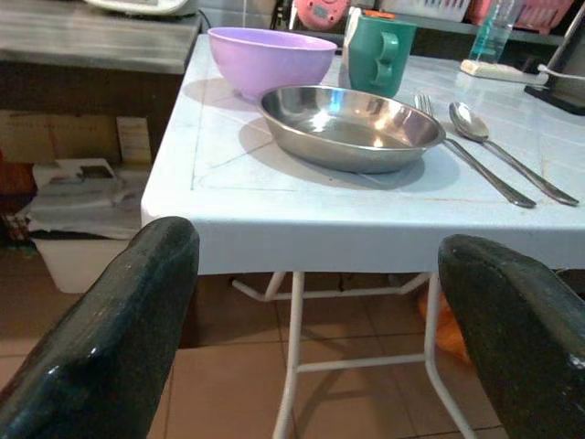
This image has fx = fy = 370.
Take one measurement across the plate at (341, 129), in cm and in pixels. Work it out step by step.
True size ≈ 13.3 cm
Edge pixels: (263, 116), (435, 145)
Apparent size = √((435 − 263)² + (145 − 116)²) = 174 px
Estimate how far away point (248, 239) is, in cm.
22.4
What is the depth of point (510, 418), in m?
0.07
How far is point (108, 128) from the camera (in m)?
1.03
